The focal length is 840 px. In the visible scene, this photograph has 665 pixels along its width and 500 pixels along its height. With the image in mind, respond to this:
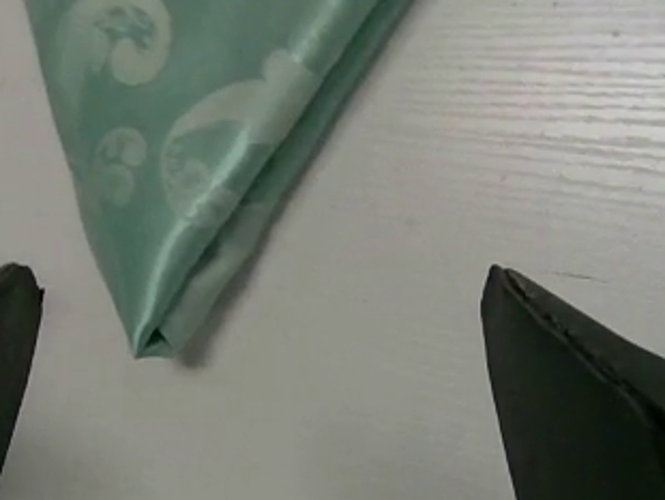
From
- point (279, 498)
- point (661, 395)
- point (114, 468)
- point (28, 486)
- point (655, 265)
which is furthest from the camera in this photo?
point (28, 486)

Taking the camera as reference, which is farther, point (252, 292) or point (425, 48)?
point (252, 292)

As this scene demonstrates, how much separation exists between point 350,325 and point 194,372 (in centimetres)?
7.5

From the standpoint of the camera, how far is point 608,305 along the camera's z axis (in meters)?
0.271

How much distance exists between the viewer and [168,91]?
334mm

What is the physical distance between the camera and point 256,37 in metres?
0.321

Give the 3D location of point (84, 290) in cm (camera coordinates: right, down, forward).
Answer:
(-11.3, 1.8, 37.9)

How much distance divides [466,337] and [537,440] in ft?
0.560

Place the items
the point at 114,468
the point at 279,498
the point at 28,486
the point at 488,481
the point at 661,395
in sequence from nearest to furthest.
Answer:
the point at 661,395 < the point at 488,481 < the point at 279,498 < the point at 114,468 < the point at 28,486

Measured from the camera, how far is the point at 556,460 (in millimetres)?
114

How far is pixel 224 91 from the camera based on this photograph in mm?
317

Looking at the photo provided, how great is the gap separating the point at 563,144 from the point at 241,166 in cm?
11.4

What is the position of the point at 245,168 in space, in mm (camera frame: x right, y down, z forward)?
(-32, -31, 312)

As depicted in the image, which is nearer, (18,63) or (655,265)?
(655,265)

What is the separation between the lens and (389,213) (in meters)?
0.309

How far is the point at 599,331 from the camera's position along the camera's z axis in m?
0.115

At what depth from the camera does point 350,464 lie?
31.1 centimetres

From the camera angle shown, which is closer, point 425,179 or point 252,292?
point 425,179

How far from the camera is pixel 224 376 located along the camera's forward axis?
34.0 cm

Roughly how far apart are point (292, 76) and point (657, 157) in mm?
128

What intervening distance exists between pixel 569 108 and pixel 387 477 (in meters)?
0.142

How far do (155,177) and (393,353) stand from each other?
112 millimetres

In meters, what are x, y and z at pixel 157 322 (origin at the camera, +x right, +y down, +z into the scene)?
(-0.067, 0.028, 0.324)
